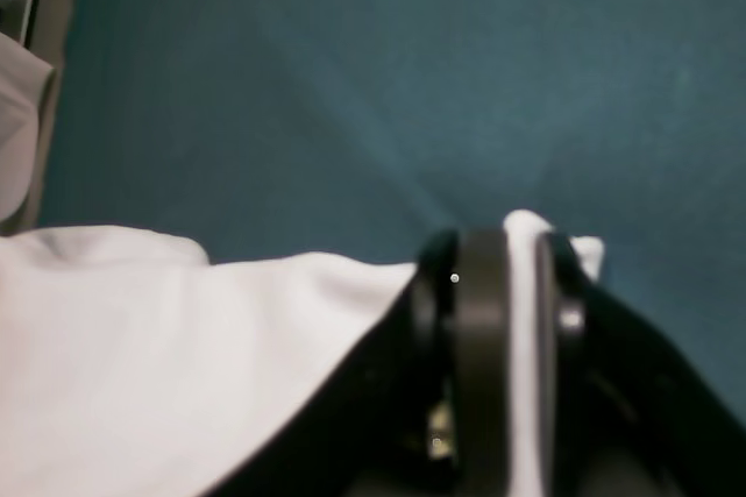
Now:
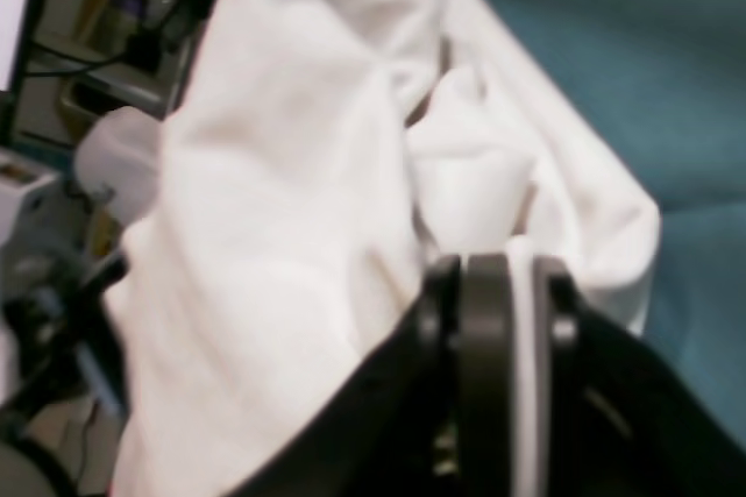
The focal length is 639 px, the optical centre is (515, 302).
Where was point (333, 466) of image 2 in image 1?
on the gripper
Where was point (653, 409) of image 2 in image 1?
on the gripper
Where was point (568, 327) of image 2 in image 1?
on the gripper
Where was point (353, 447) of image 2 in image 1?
on the gripper
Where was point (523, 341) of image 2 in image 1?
moved
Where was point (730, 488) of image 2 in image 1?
on the gripper
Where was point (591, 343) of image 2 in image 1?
on the gripper
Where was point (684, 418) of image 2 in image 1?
on the gripper
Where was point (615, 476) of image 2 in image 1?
on the gripper
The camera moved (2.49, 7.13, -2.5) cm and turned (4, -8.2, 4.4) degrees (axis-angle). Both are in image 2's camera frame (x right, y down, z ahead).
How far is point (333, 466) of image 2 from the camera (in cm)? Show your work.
In image 1: it moves with the camera, so can't triangulate
Depth by eye ≈ 6.7 cm
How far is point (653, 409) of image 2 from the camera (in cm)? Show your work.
In image 1: it moves with the camera, so can't triangulate
Depth by eye ≈ 7.6 cm
